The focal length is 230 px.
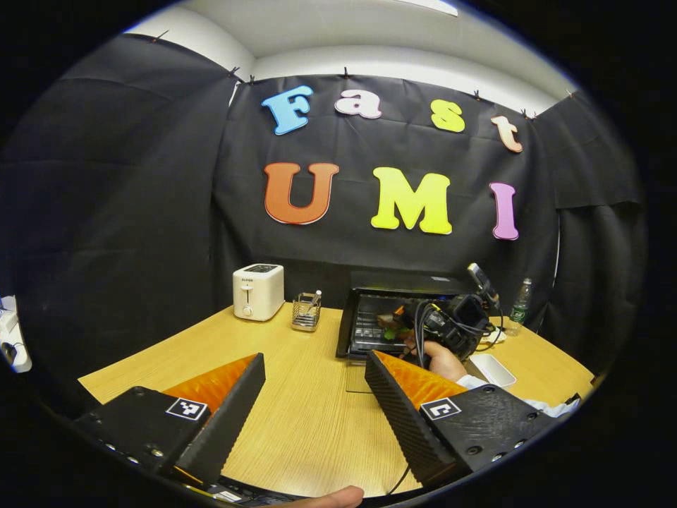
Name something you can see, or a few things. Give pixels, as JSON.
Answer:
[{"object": "white sleeve", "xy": [480, 382]}]

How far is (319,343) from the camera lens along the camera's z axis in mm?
511

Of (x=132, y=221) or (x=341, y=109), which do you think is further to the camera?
(x=341, y=109)

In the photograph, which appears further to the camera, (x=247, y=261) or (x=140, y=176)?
(x=247, y=261)

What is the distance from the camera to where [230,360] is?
372 mm

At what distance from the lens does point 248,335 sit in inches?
19.73

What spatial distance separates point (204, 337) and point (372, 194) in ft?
2.65

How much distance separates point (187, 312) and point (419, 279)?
88.8cm

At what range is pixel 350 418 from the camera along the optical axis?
25.6cm

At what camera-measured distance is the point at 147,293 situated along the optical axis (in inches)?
23.29

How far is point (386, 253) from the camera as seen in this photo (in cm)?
85.4

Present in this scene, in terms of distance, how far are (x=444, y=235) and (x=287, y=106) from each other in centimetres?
101.4

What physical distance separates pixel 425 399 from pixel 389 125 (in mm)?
1123

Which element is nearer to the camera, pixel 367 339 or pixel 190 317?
pixel 367 339

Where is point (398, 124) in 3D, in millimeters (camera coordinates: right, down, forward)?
(300, -694, 881)

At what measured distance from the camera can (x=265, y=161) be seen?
0.90 metres

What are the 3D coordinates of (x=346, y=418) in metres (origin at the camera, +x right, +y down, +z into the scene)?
(0.020, 0.281, 0.255)

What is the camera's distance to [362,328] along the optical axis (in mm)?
528
